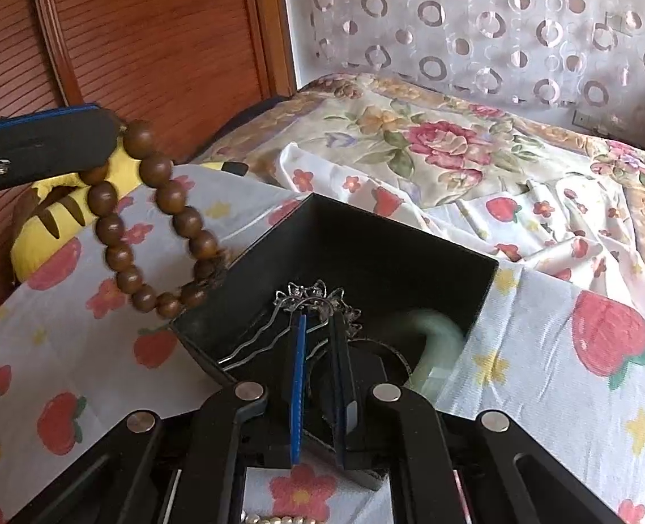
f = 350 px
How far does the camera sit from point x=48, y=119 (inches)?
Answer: about 2.8 in
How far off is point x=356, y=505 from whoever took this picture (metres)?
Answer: about 0.145 m
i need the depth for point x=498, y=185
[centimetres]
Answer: about 74.3 cm
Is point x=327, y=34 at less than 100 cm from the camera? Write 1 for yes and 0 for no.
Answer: 0
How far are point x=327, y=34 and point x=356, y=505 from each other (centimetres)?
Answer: about 222.0 cm
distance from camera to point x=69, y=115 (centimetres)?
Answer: about 7.5 cm
